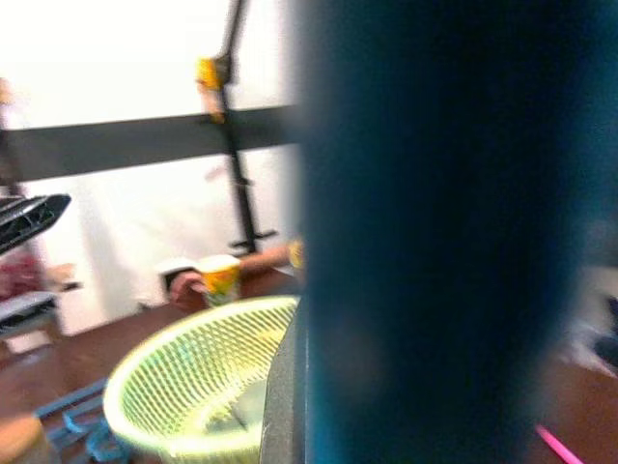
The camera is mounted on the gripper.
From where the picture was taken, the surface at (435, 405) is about 7.5cm away.
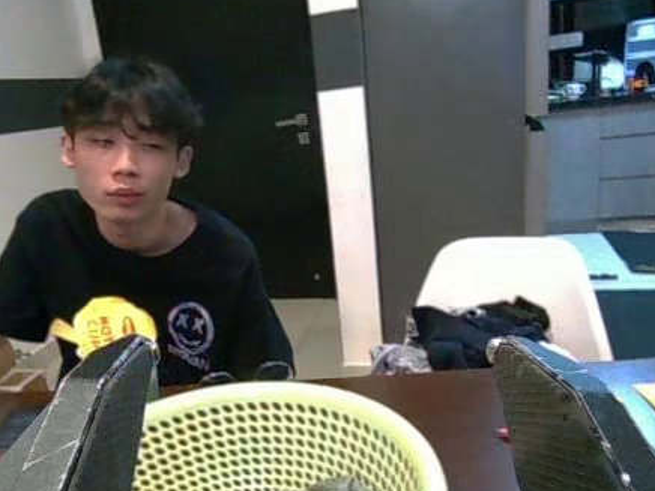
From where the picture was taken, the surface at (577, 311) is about 109.3cm away.
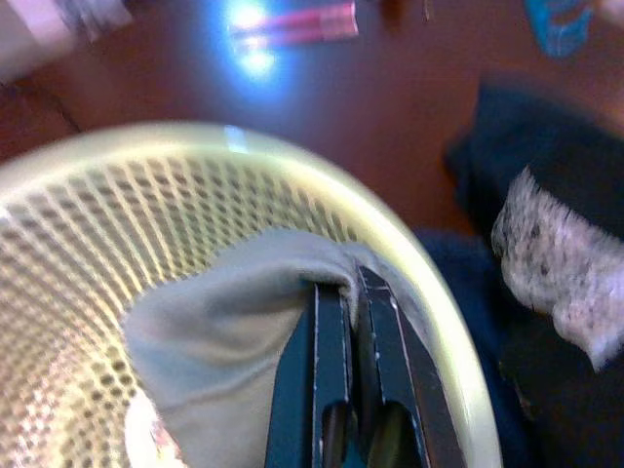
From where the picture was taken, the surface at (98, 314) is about 24.7cm away.
